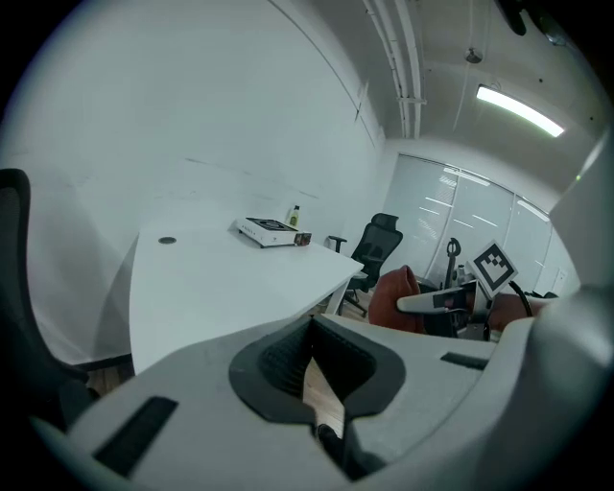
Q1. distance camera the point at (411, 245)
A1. Roughly 220.2 centimeters

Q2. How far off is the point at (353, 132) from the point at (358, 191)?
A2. Roughly 79.8 centimeters

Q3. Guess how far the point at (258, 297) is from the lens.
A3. Roughly 32.9 centimeters

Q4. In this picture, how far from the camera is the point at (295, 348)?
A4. Roughly 7.4 centimeters

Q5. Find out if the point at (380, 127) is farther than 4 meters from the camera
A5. No

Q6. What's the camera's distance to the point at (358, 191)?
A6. Roughly 191.9 centimeters

